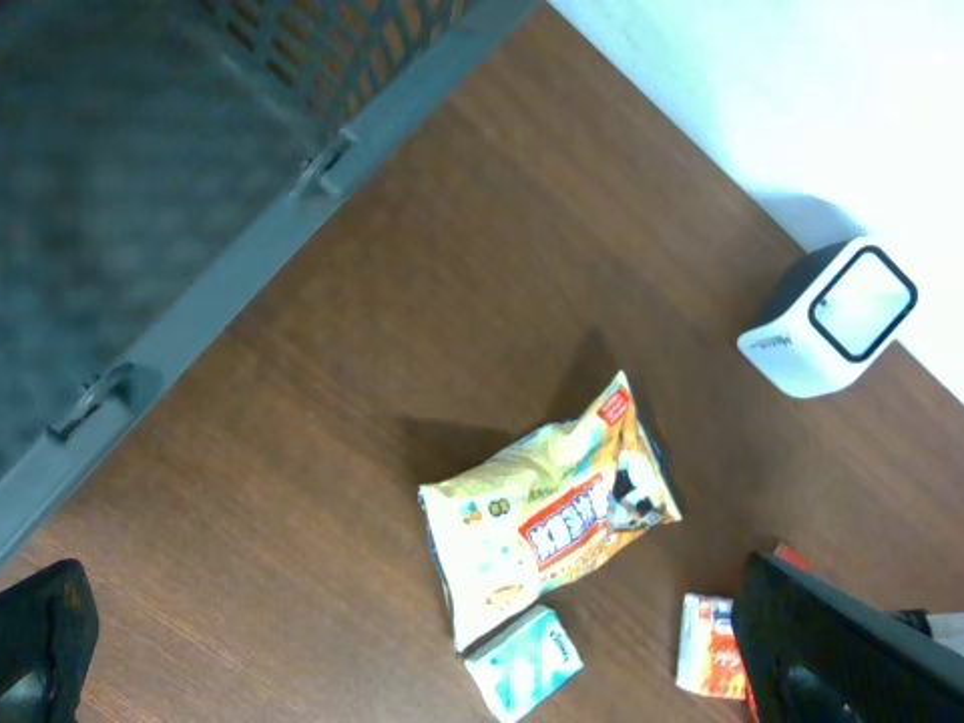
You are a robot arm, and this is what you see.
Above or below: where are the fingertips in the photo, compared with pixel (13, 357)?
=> below
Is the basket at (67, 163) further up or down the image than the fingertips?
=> up
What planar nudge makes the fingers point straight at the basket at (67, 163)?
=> left 0.232 m; up 0.003 m
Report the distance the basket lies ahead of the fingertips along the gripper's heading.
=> about 0.367 m
